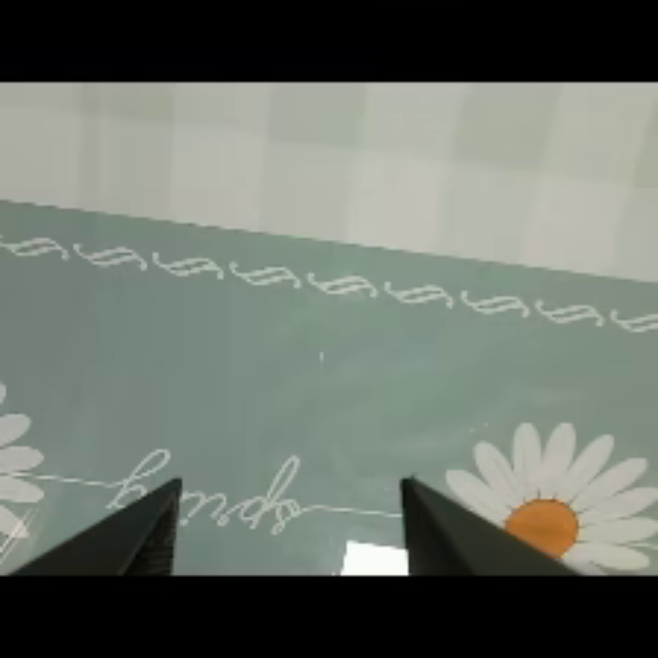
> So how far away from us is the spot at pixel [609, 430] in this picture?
approx. 337 millimetres
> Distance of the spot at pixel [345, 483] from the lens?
approx. 344 millimetres
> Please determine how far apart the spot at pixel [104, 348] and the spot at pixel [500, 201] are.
approx. 195 millimetres
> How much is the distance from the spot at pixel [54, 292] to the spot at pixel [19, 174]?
approx. 53 millimetres
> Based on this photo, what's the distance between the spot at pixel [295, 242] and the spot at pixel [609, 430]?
approx. 183 millimetres
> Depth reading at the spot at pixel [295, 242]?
approx. 307 millimetres
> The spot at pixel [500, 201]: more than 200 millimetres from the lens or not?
yes
